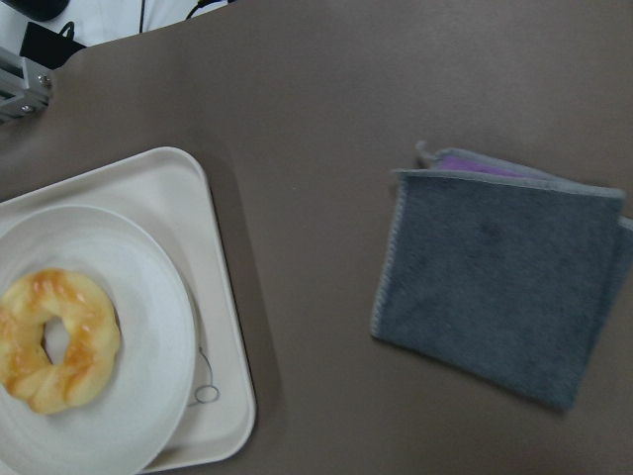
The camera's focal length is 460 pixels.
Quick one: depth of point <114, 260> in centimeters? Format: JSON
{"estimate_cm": 34.0}

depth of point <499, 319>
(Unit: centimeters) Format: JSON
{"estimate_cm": 26.7}

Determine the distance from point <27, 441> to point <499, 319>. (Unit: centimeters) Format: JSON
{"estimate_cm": 34.6}

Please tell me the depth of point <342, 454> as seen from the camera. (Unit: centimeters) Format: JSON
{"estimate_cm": 29.4}

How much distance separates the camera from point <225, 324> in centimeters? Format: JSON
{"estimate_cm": 31.9}

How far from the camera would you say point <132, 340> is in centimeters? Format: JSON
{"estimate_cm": 33.1}

